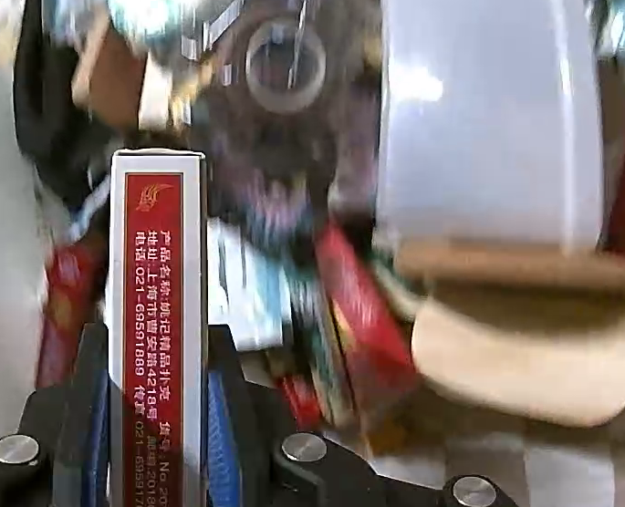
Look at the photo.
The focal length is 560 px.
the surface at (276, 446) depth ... 0.083 m
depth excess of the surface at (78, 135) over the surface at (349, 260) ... 0.097 m
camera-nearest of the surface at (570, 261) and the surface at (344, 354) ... The surface at (570, 261)
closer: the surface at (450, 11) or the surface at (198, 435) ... The surface at (198, 435)
